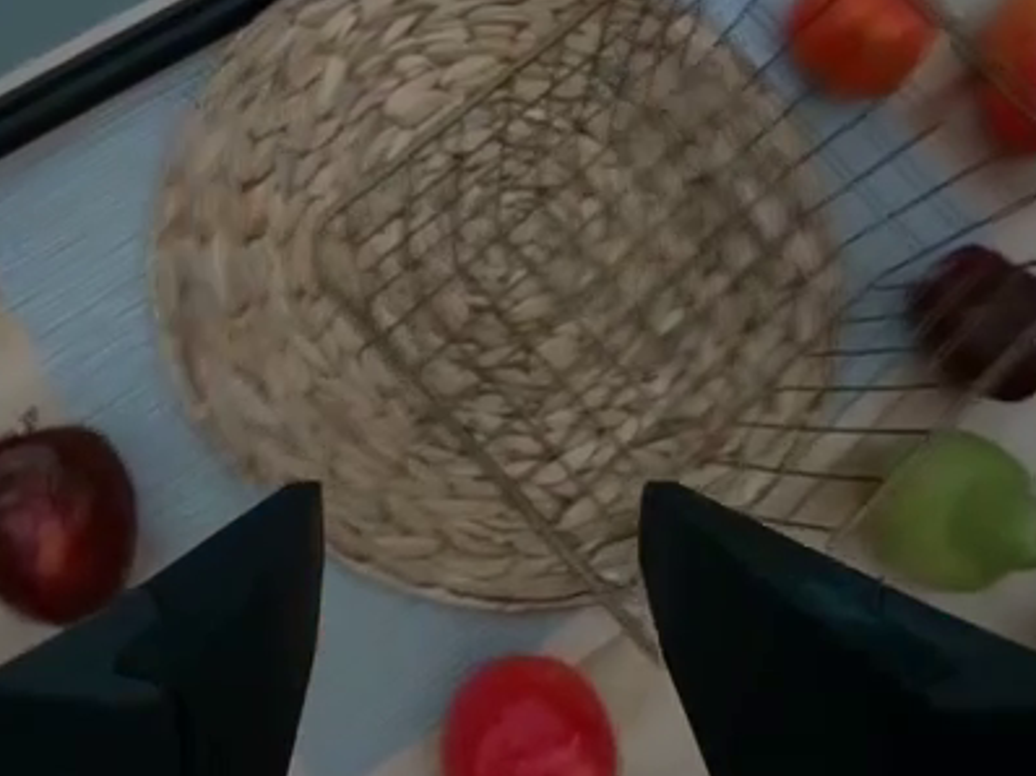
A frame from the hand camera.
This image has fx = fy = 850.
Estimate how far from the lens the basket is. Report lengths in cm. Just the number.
45.4
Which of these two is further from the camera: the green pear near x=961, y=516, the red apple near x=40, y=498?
green pear
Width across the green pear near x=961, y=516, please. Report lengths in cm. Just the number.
7.8
